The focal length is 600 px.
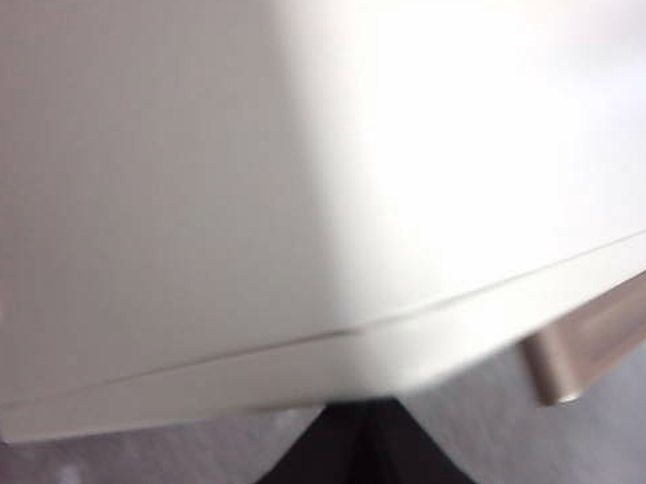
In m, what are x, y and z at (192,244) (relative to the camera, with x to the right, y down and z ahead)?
(-0.026, 0.001, 0.125)

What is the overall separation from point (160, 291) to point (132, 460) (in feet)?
0.573

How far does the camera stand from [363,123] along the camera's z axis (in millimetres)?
99

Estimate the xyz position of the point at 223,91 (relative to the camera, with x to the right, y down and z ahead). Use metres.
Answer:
(-0.018, -0.027, 0.113)

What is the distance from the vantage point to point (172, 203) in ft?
0.420

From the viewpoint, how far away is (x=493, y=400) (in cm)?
49.2

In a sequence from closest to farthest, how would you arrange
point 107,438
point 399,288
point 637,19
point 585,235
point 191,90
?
point 399,288
point 191,90
point 585,235
point 637,19
point 107,438

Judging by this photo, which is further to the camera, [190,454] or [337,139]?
[190,454]

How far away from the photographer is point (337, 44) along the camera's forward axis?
99mm

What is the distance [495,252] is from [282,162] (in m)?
0.045

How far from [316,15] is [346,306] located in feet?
0.156

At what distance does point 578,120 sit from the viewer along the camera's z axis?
162mm

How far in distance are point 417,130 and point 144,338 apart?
80 millimetres

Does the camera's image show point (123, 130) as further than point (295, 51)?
Yes

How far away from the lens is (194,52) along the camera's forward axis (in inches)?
4.59

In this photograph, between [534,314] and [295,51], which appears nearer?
[295,51]

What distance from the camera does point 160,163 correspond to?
129mm

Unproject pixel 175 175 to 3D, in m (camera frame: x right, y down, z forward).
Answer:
(-0.030, -0.014, 0.126)

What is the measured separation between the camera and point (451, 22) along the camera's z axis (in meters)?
0.121

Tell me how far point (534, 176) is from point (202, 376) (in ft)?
0.281

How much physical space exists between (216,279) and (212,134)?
0.093ft

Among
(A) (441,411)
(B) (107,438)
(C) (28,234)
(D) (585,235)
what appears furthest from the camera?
(A) (441,411)

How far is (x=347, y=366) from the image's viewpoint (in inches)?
3.97
